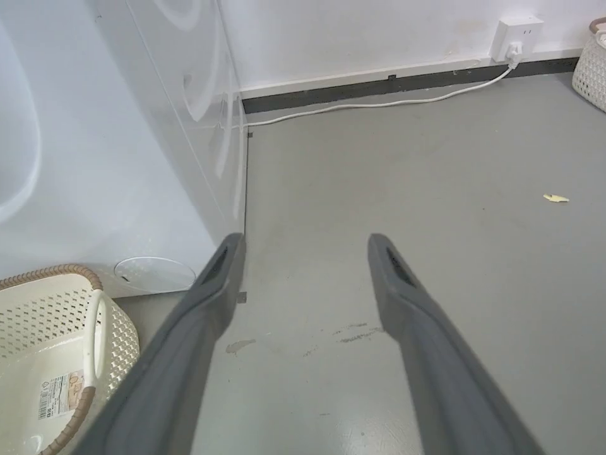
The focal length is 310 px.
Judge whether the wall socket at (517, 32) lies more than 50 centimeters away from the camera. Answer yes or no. Yes.
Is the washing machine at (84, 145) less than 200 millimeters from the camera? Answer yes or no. No.
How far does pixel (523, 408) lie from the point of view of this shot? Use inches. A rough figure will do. About 16 inches.
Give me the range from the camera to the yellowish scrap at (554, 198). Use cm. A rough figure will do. Looks like 65 centimeters.
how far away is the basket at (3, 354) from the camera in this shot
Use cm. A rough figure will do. It's 49 centimeters away.
